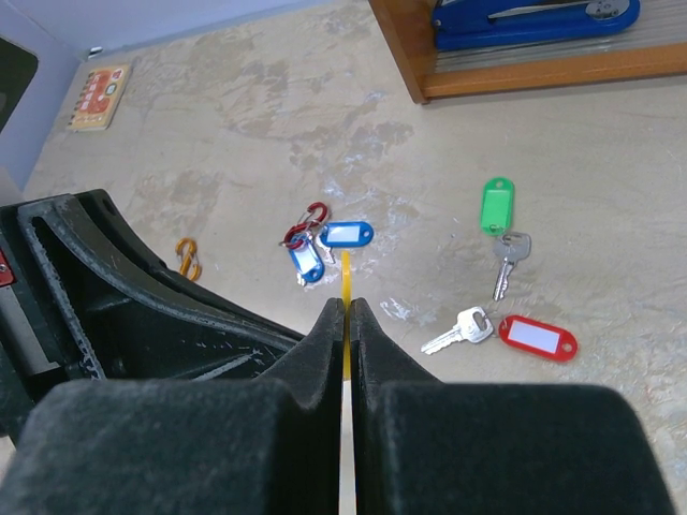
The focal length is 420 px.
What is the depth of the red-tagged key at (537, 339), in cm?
27.6
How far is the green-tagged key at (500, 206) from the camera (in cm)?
31.9
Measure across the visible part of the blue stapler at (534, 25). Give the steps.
Actual size ~ 14.8 cm
Edges: (434, 25), (630, 25)
Size in the image = 630 - 434 = 196 px
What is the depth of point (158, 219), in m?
0.477
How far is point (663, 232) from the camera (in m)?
0.270
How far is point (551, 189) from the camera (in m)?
0.308
